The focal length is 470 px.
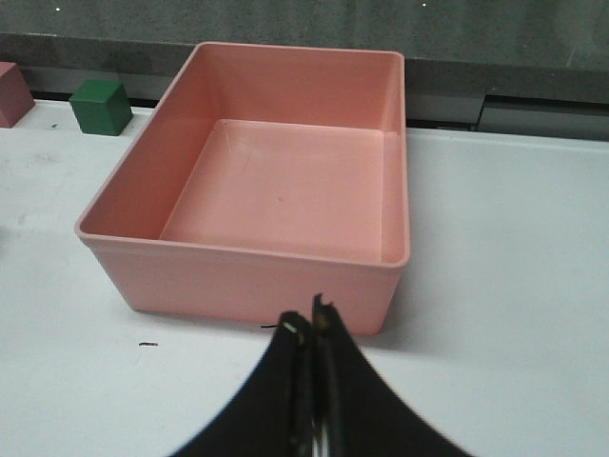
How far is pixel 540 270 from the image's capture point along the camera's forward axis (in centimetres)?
43.7

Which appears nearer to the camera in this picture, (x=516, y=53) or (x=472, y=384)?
(x=472, y=384)

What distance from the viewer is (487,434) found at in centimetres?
33.2

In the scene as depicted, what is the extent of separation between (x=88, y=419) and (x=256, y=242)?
201 millimetres

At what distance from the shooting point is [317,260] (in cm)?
31.6

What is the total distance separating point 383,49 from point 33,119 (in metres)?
0.46

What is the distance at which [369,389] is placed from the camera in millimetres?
78

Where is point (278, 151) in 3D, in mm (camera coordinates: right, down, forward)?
(-28, -79, 563)

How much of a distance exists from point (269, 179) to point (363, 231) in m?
0.13

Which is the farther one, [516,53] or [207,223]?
[516,53]

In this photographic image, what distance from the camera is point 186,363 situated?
372 mm

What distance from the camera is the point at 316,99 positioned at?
0.57 metres

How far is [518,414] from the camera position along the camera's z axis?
0.34m

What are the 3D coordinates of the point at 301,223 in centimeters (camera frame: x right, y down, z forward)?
(0.0, 0.6, 47.7)

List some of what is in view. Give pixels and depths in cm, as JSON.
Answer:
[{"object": "pink bin", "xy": [238, 276], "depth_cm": 34.4}]

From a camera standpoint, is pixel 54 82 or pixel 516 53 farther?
pixel 54 82

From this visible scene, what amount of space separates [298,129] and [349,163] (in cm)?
9.3

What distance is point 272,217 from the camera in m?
0.48
